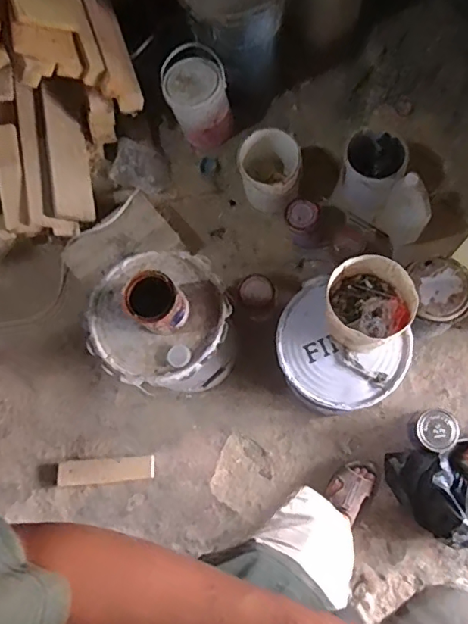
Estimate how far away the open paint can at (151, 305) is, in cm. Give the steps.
Endpoints: (130, 279), (182, 326)
Physical size ≈ 14.9 cm
Size in pixels = √((182 − 130)² + (326 − 279)²) = 70 px
Focal length ≈ 500 px
Distance = focal length × physical size / size in pixels = 500 × 14.9 / 70 = 106.4 cm
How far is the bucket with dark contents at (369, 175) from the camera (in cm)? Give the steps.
Endpoints: (390, 132), (347, 211)
Physical size ≈ 27.1 cm
Size in pixels = √((390 − 347)² + (211 − 132)²) = 90 px
Distance = focal length × physical size / size in pixels = 500 × 27.1 / 90 = 150.6 cm
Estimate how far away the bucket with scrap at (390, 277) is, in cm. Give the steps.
Endpoints: (366, 254), (366, 352)
Physical size ≈ 20.6 cm
Size in pixels = 352 − 254 = 98 px
Distance = focal length × physical size / size in pixels = 500 × 20.6 / 98 = 105.1 cm
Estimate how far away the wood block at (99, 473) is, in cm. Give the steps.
Endpoints: (56, 474), (155, 468)
Physical size ≈ 27.4 cm
Size in pixels = √((155 − 56)² + (474 − 468)²) = 99 px
Distance = focal length × physical size / size in pixels = 500 × 27.4 / 99 = 138.4 cm
